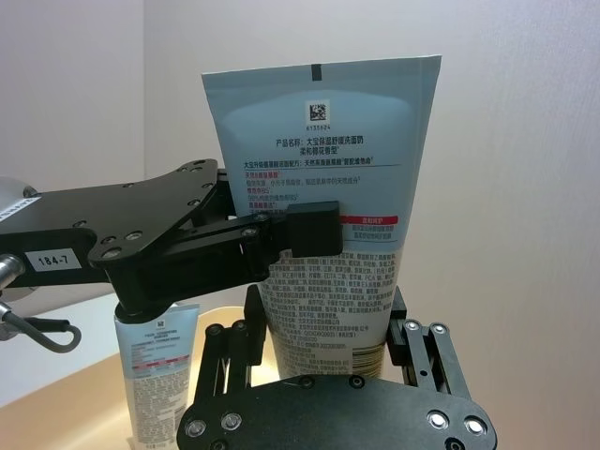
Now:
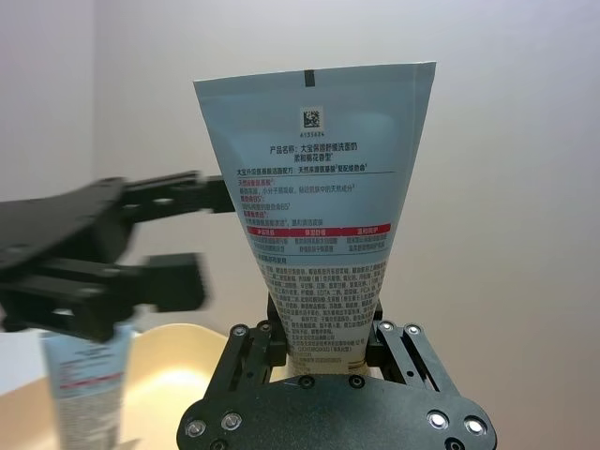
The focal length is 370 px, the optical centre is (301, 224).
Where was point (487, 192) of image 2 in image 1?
[578, 173]
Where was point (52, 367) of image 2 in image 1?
[124, 348]
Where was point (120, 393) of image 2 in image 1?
[186, 375]
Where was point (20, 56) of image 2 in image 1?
[77, 44]
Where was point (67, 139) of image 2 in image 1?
[121, 124]
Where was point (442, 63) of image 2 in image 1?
[529, 29]
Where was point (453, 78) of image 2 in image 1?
[542, 46]
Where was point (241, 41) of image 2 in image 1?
[297, 17]
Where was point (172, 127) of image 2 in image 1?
hidden
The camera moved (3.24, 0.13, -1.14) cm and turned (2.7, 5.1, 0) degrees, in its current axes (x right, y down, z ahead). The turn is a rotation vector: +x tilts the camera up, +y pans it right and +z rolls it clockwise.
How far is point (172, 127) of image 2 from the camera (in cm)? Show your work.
In image 1: hidden, so can't triangulate
Estimated depth ≈ 56.7 cm
